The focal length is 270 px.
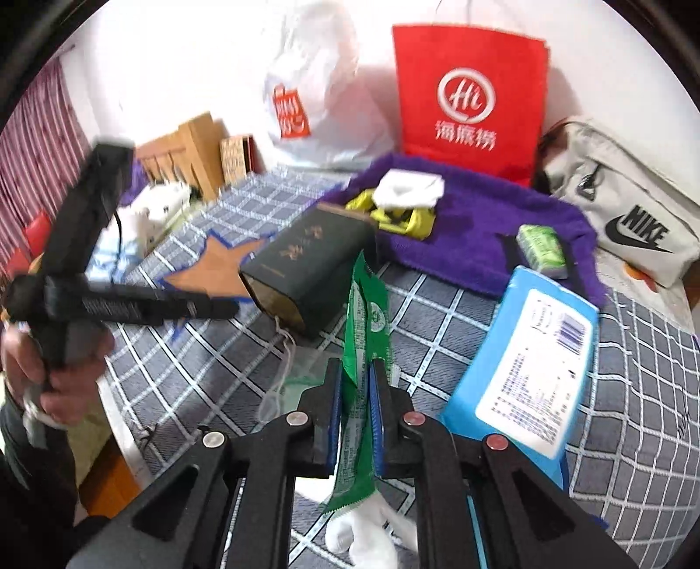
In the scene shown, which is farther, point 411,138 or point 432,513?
point 411,138

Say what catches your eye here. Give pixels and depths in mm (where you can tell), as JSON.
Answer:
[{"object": "blue pack", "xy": [530, 363], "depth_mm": 144}, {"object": "green packet", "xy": [365, 350]}, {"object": "checked blanket", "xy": [635, 416]}]

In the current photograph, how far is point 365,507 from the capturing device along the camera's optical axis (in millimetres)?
146

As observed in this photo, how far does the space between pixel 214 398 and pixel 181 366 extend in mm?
62

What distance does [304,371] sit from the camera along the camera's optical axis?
22.2cm

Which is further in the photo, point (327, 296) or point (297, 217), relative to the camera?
point (297, 217)

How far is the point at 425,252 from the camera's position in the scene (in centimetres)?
25.3

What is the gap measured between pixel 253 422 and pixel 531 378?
209 millimetres

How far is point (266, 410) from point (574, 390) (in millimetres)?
231

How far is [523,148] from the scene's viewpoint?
28.8 centimetres

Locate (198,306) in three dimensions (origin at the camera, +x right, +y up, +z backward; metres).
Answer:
(-0.098, -0.005, -0.147)

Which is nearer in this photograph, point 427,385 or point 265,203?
point 427,385

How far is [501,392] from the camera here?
0.137 meters

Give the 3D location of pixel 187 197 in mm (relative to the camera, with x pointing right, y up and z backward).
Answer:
(-758, 452, -979)

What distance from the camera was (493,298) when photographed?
9.81 inches

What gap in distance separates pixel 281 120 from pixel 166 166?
105.9cm

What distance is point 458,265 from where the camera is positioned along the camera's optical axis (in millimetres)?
240

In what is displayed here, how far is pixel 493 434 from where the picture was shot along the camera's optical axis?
2.63 inches
